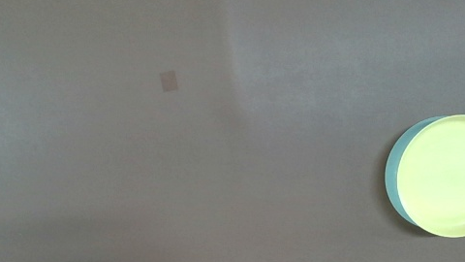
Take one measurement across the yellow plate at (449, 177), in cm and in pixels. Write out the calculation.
Actual size ≈ 18.4 cm
Edges: (449, 116), (449, 236)
Size in the image = 236 - 116 = 120 px
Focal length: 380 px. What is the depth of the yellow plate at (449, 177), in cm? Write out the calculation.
Depth = focal length * actual size / size in the image = 380 * 18.4 / 120 = 58.3 cm
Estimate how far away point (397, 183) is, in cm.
56.0
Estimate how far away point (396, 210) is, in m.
0.592
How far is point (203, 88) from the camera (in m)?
0.578
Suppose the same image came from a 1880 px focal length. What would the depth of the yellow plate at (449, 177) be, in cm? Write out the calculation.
Depth = focal length * actual size / size in the image = 1880 * 18.4 / 120 = 288.3 cm
